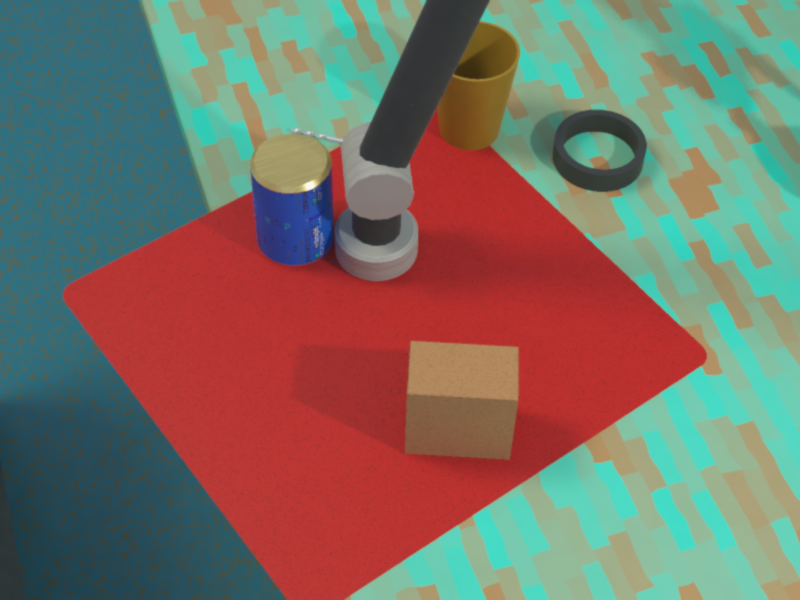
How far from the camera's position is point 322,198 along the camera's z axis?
130.6 centimetres

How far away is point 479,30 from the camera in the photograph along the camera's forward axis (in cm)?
142.8

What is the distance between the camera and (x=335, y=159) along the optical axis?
4.763 feet

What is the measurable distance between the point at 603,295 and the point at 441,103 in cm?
25.4

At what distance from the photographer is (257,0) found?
160.1 centimetres

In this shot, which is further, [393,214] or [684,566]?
[393,214]

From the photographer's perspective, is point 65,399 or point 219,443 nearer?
point 219,443

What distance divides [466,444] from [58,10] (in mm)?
1790

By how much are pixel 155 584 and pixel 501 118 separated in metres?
0.91

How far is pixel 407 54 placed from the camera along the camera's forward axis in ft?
3.86

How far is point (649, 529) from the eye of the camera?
1196mm

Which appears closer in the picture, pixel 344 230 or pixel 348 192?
pixel 348 192

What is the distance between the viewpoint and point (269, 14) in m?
1.59

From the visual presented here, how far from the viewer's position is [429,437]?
1.21 m

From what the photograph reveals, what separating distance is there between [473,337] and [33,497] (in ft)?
3.26

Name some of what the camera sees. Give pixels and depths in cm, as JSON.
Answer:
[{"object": "box", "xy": [461, 399], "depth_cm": 116.7}, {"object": "cup", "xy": [479, 99], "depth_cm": 139.3}]

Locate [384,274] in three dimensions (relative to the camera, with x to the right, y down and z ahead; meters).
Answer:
(-0.014, -0.024, 1.344)

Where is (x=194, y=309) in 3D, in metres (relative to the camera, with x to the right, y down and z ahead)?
(-0.190, 0.009, 1.331)
